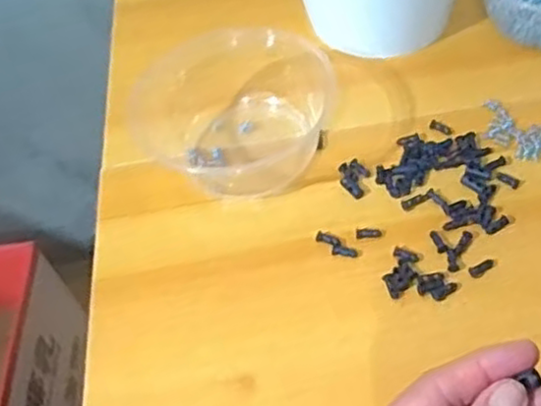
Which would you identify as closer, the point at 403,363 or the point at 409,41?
the point at 403,363

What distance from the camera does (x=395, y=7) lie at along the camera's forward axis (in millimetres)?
497

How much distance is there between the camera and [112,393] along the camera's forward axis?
1.329 feet

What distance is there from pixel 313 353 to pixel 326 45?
0.869ft

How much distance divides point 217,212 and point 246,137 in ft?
0.240

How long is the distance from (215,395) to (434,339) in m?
0.129

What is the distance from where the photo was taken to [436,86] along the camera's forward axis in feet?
1.698

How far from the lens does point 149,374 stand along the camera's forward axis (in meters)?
0.409

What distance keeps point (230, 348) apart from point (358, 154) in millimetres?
164

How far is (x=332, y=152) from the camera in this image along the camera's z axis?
1.621 feet

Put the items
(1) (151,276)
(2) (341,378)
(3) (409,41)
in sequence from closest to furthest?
(2) (341,378) < (1) (151,276) < (3) (409,41)

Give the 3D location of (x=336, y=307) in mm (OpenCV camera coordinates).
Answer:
(41, 63, 420)

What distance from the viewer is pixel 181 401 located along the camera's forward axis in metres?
0.399

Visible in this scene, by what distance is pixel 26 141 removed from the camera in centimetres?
87.5

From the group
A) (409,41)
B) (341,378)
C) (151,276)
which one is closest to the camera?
(341,378)

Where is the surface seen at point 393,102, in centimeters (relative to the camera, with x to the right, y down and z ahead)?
(9.4, -7.5, 51.6)

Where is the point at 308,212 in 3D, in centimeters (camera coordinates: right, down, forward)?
(2.7, 0.7, 46.4)

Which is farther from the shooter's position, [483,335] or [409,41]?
[409,41]

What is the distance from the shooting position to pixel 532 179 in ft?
1.479

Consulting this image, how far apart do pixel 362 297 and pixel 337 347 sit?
0.035m

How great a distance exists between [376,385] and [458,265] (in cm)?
9.1

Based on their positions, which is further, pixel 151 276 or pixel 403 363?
pixel 151 276

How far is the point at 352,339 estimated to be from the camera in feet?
1.341
